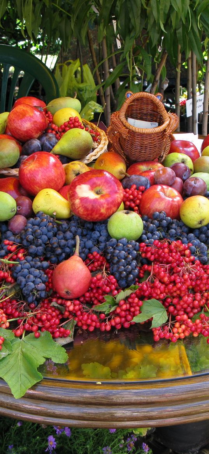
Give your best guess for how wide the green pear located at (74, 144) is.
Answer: 6cm
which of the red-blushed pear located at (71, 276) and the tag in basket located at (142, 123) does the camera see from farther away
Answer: The tag in basket
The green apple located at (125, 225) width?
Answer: 6cm
